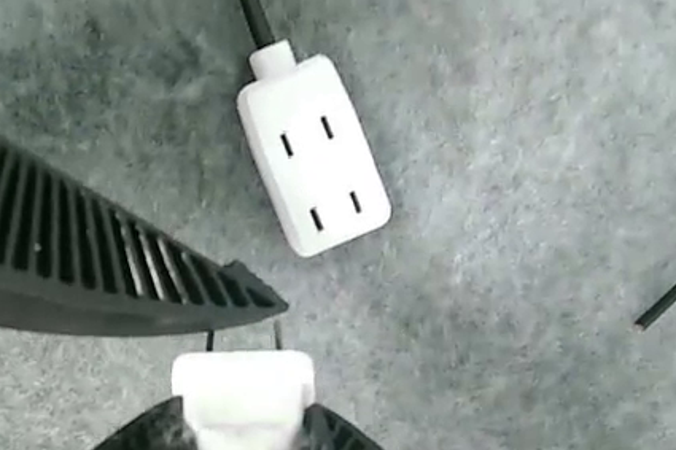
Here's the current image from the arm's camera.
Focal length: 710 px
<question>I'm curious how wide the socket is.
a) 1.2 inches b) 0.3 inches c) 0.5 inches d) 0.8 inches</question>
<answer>a) 1.2 inches</answer>
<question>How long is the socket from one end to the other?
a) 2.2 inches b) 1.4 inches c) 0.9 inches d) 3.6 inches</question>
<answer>a) 2.2 inches</answer>
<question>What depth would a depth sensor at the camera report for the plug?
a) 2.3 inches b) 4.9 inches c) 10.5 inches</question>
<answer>b) 4.9 inches</answer>
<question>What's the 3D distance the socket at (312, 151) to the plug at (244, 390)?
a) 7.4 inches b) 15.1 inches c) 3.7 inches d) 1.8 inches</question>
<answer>c) 3.7 inches</answer>
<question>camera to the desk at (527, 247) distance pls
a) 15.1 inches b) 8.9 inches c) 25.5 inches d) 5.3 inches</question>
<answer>b) 8.9 inches</answer>
